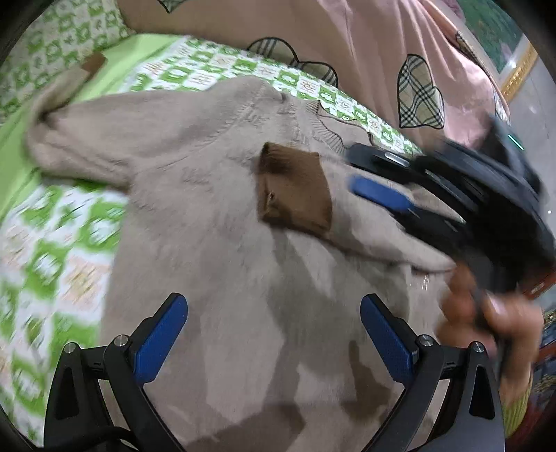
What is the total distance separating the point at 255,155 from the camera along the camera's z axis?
196mm

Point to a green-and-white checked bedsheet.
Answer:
(52, 264)

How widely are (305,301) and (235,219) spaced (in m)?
0.083

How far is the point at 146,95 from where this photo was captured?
181mm

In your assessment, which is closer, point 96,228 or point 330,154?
point 96,228

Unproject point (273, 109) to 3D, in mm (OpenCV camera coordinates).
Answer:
(0, -159, 240)

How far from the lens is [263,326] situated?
0.137 metres

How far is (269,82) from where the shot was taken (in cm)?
30.4

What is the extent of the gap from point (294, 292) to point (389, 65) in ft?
1.628

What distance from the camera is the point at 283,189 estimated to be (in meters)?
0.184

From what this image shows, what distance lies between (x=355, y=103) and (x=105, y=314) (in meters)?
0.527

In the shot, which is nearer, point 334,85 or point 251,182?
point 251,182

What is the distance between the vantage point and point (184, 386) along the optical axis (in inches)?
3.80

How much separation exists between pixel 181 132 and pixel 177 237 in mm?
108

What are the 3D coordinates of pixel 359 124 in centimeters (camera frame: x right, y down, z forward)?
(15.5, -19.6, 32.9)

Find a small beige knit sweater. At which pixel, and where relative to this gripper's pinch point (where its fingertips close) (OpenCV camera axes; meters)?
[195, 195], offset (-0.059, -0.064, 0.022)

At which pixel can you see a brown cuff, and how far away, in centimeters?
[295,195], 18.6 centimeters

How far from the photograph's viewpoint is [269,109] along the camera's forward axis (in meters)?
0.236

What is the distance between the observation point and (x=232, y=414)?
3.85 inches

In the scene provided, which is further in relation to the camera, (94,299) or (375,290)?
(375,290)
